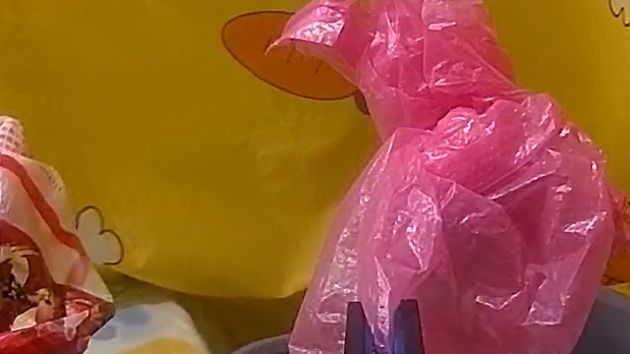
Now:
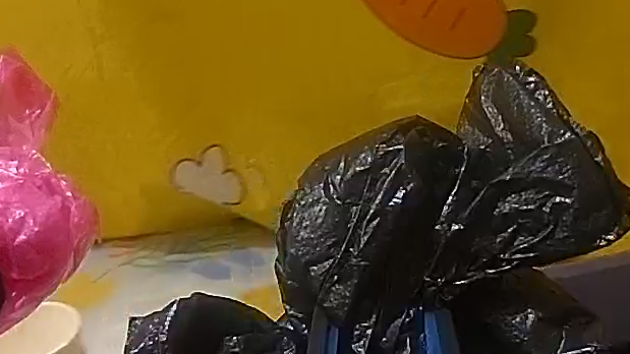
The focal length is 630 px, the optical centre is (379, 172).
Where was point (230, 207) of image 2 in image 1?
[111, 266]
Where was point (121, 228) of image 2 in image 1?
hidden
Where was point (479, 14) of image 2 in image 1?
hidden
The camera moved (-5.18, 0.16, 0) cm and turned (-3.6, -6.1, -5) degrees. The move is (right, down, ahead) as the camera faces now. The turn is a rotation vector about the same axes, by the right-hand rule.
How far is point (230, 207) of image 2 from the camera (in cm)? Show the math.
In image 1: (111, 266)
Lens distortion: too large to triangulate
Depth by eye: about 52.4 cm
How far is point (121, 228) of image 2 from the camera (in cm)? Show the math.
In image 1: hidden, so can't triangulate
Depth by eye: about 54.2 cm
